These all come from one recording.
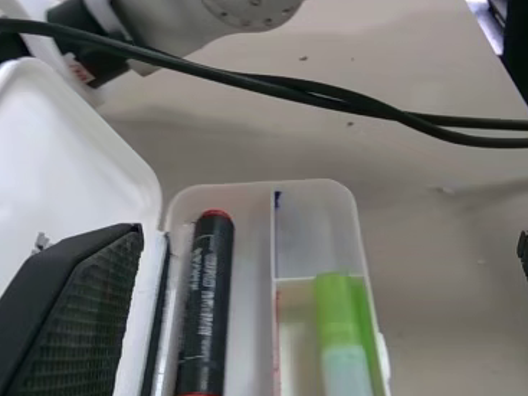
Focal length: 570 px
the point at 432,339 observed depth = 21 centimeters.
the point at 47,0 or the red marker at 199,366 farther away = The point at 47,0.
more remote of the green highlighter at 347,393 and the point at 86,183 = The point at 86,183.
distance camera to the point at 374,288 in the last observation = 23 centimeters.
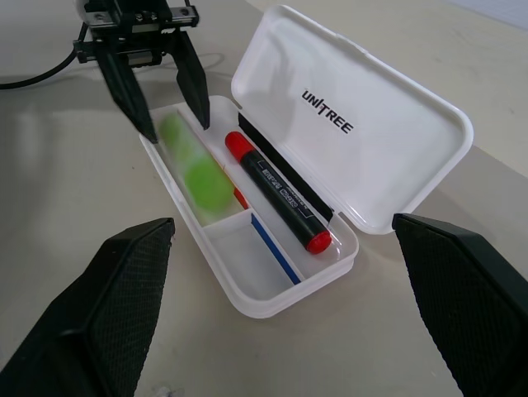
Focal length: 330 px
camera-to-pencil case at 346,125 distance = 22 centimeters.
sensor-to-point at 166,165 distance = 26 centimeters.
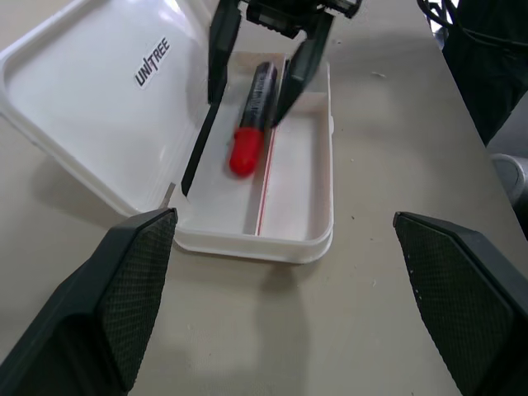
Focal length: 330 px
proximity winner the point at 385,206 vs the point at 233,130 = The point at 385,206.
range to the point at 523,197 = 33 centimeters.
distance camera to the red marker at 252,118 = 22 centimeters.
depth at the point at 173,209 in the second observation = 23 centimeters.
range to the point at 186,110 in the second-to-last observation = 29 centimeters.
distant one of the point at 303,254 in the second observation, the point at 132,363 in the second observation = The point at 303,254 in the second observation.
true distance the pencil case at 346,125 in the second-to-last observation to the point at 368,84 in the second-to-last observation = 3 centimeters.
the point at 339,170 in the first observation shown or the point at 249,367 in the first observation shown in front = The point at 249,367 in the first observation shown.
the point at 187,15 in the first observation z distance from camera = 29 centimeters.
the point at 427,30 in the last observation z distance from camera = 34 centimeters.
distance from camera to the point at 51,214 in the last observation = 19 centimeters.
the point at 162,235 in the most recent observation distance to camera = 9 centimeters.
